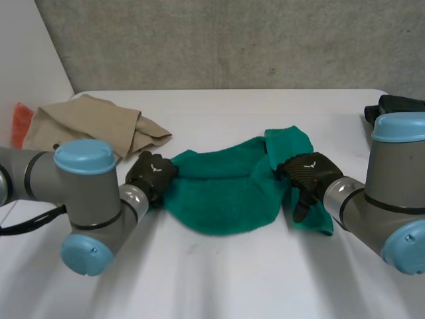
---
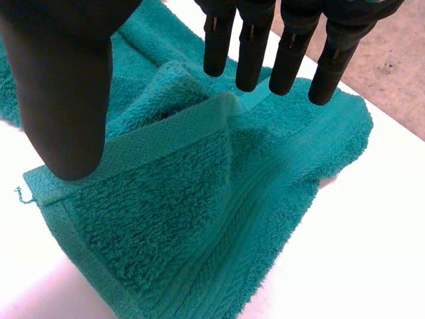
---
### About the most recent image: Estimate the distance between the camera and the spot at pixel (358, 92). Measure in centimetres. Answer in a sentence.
Measured from the camera, the spot at pixel (358, 92) is 59.6 centimetres away.

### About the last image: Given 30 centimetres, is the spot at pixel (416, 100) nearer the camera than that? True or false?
False.

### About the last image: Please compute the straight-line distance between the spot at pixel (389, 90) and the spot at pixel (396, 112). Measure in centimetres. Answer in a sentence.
The spot at pixel (396, 112) lies at a distance from the spot at pixel (389, 90) of about 4.9 centimetres.

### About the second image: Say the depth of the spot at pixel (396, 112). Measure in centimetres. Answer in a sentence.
Measured from the camera, the spot at pixel (396, 112) is 55.6 centimetres away.

